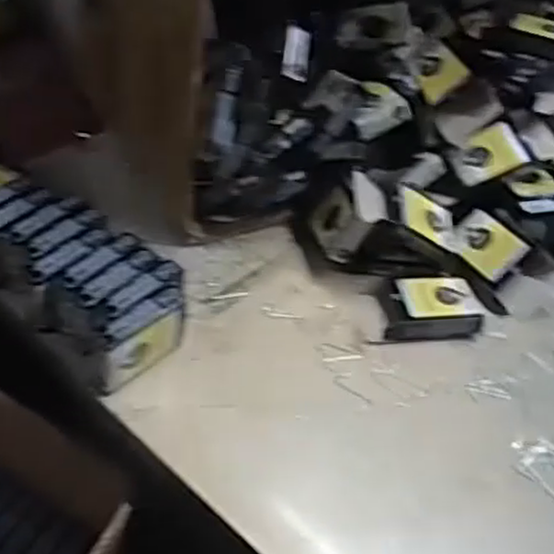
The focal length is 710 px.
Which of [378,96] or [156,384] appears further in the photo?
[378,96]

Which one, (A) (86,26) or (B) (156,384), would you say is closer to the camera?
(B) (156,384)

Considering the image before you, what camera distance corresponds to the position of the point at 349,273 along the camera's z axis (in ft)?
2.065

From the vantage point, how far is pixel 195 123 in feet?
1.809

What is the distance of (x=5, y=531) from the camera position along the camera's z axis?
598 millimetres

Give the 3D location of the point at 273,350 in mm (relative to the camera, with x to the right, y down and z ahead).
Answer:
(-3, 57, 560)

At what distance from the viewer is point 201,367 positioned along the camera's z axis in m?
0.538

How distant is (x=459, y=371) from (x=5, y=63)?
0.622 metres

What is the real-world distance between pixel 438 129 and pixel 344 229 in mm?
137

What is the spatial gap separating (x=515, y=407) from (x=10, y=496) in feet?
1.394

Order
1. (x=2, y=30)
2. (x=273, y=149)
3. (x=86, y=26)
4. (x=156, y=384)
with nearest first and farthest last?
(x=156, y=384) → (x=273, y=149) → (x=86, y=26) → (x=2, y=30)

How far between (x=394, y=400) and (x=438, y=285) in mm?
115

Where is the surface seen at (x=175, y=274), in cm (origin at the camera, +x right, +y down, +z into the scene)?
(-7.5, -0.3, 52.9)

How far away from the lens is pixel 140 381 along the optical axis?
1.694 feet

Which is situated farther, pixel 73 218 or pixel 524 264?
pixel 524 264

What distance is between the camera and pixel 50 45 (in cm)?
83.9

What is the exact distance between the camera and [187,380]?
52.8cm

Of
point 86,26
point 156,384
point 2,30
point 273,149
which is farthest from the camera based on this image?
point 2,30

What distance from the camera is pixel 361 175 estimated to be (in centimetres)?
59.5

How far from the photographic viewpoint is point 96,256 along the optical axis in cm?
52.7

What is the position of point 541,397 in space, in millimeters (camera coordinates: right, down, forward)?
(208, 94, 561)

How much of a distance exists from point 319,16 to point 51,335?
14.86 inches

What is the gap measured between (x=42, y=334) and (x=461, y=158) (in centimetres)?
39.8
